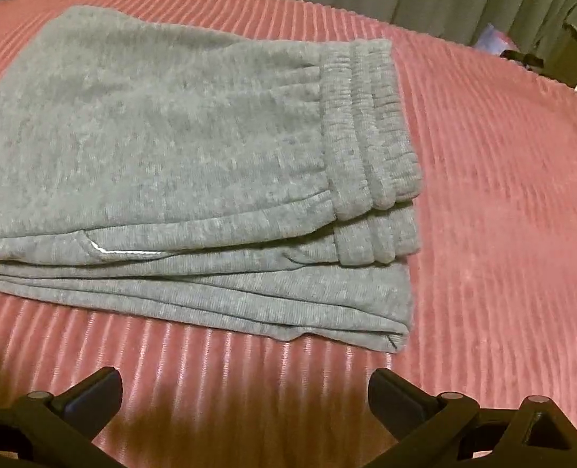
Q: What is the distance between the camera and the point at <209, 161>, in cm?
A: 20.9 cm
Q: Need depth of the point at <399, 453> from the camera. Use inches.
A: 2.5 in
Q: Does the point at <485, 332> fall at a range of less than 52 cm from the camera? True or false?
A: true
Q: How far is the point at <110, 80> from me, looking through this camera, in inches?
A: 9.2 in
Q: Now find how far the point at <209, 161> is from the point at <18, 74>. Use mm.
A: 156 mm
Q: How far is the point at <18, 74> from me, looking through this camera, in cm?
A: 20.9 cm
